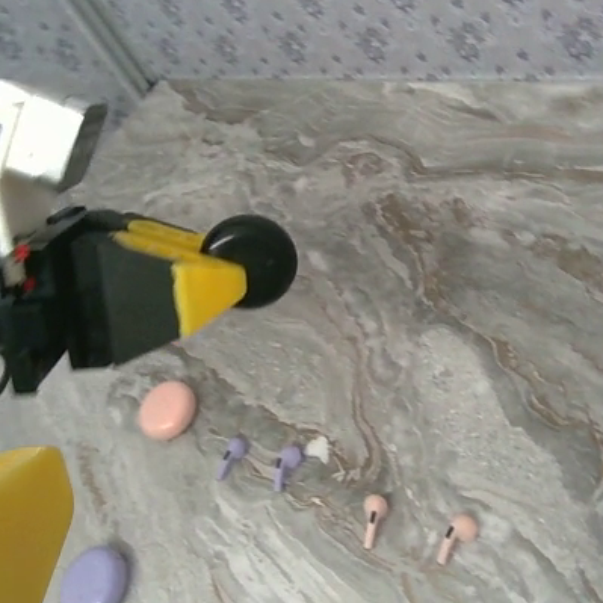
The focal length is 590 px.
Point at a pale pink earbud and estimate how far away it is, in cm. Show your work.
Pixel: (463, 531)
Opposite edges: (437, 556), (474, 519)
Apparent size = sqrt((474 - 437)^2 + (556 - 519)^2) = 52 px
True size ≈ 3.2 cm
Depth = focal length * true size / apparent size = 590 * 3.2 / 52 = 36.3 cm
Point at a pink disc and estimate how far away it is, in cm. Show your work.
Pixel: (166, 410)
Opposite edges: (154, 437), (182, 382)
Apparent size = sqrt((182 - 154)^2 + (437 - 382)^2) = 62 px
True size ≈ 4.8 cm
Depth = focal length * true size / apparent size = 590 * 4.8 / 62 = 45.7 cm
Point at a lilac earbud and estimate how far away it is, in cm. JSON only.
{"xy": [292, 457], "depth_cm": 42.8}
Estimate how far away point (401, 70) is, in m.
0.70
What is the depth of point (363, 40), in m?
0.69
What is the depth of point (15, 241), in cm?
25.8
